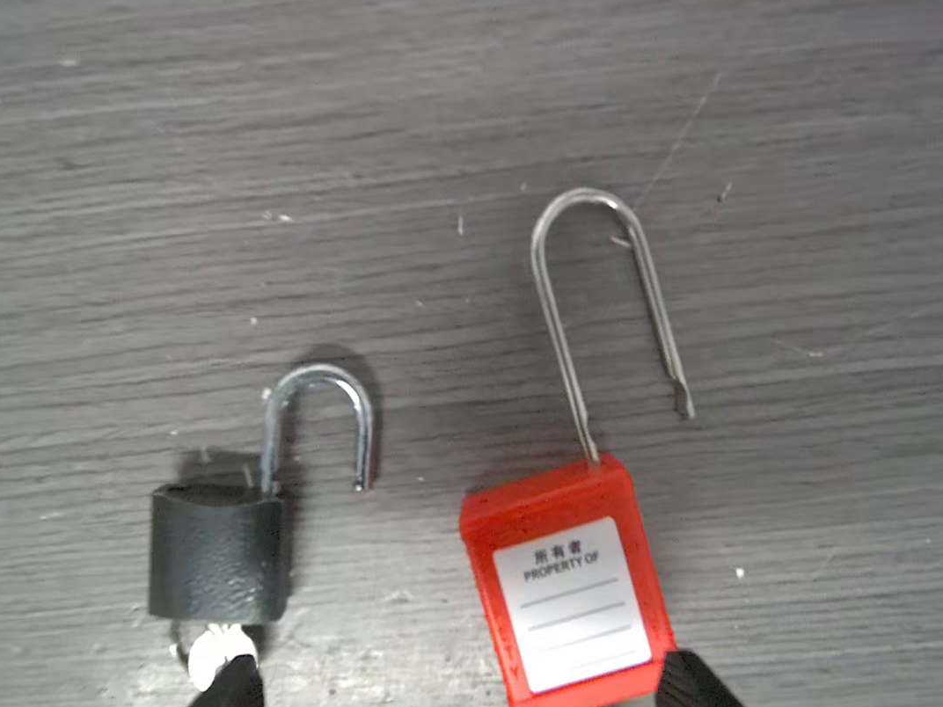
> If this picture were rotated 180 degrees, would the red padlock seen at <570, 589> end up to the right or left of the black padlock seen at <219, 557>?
left
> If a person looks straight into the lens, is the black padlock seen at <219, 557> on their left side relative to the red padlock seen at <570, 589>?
no
